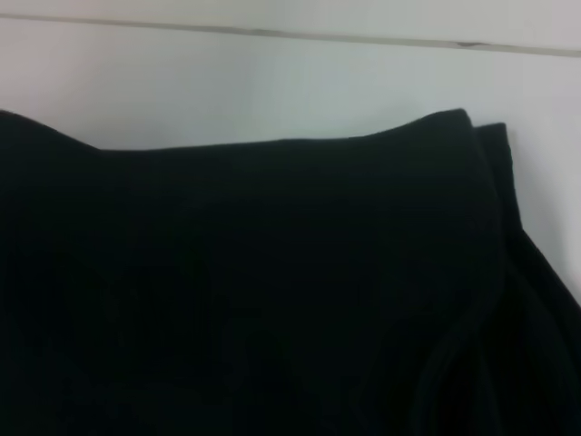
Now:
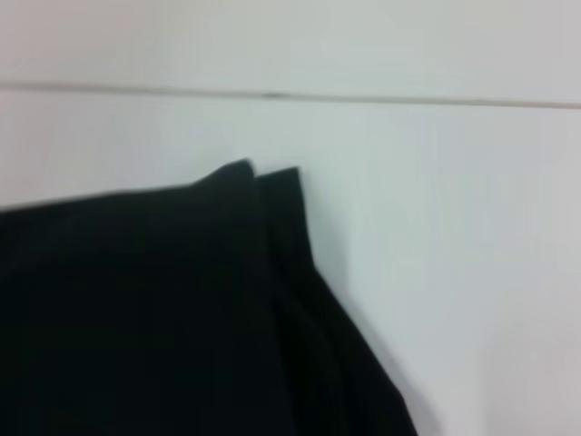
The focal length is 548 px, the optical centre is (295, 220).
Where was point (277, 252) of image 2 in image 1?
[477, 219]
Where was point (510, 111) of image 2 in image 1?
out of view
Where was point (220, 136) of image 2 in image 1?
[408, 86]
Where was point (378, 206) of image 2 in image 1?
out of view
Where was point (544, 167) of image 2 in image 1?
out of view
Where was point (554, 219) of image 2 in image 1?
out of view
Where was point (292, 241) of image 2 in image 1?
[496, 207]
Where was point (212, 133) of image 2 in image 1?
[399, 81]
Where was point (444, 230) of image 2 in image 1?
out of view
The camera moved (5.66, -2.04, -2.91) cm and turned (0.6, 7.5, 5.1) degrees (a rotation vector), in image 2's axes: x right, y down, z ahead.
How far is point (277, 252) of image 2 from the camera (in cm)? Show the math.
Match in image 1: (477, 219)
Lens distortion: small
Corrected for the turn = (477, 219) rotated by (-0.6, -7.5, -5.1) degrees = (400, 212)
Disparity in x = 400 - 277 = 123 px
Pixels from centre = 400 - 295 = 105 px
Depth = (focal length * move right - pixels from centre * move ahead) / disparity = (548 * 5.66 - 105 * (-2.91)) / 123 = (3101.68 - (-305.55)) / 123 = 3407.23 / 123 = 27.7 cm
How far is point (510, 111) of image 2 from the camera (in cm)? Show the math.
Match in image 1: out of view, so can't triangulate
Depth ~ 30.9 cm
